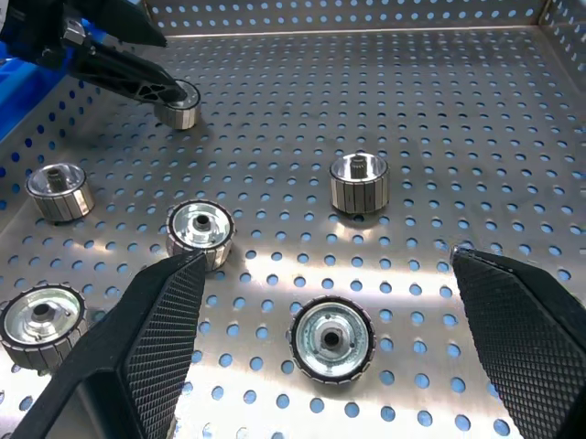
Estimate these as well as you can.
Q: Jaw opening for the metal roller located at 359,174? Use centimetres. No need to be exact. Return JSON.
A: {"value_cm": 4}
Q: Where along the depth axis is the metal roller located at 359,174, counting from the camera? Use centimetres. No need to be exact. Return JSON.
A: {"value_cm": 23}
